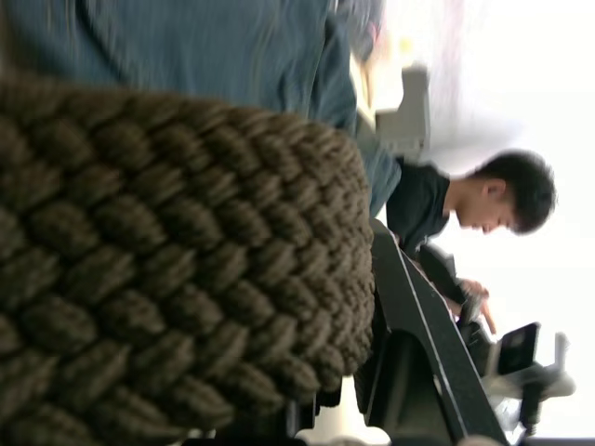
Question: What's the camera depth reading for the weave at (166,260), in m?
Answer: 0.049 m

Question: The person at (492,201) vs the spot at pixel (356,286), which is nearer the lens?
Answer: the spot at pixel (356,286)

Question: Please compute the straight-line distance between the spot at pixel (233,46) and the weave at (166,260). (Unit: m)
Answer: 0.184 m

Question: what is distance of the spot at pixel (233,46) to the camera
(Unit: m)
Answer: 0.202 m

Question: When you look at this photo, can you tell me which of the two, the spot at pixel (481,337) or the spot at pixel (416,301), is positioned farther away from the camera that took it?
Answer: the spot at pixel (481,337)

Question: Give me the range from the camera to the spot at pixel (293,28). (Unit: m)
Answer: 0.284 m

